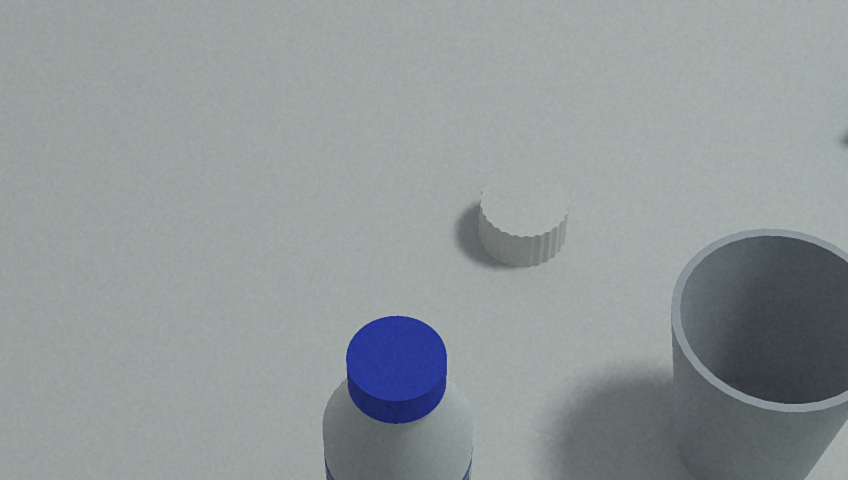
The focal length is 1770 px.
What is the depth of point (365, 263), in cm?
70.0
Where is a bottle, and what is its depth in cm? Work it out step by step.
Location: (397, 409)
Opposite edges: (330, 398), (465, 398)
Size in the image = 465 − 330 = 135 px
Actual size ≈ 4.2 cm
Depth = focal length × actual size / size in the image = 1770 × 4.2 / 135 = 55.1 cm
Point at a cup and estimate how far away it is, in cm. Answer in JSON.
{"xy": [762, 349], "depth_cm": 64.9}
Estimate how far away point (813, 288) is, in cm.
61.8
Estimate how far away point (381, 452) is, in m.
0.53
